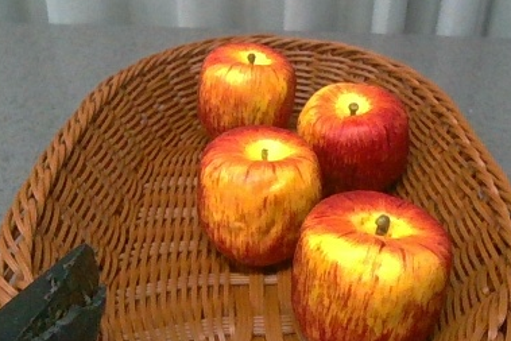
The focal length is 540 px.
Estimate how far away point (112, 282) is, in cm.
27.6
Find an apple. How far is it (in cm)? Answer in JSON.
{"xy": [371, 260], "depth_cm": 20.3}
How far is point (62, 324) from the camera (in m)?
0.081
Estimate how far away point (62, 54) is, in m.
0.584
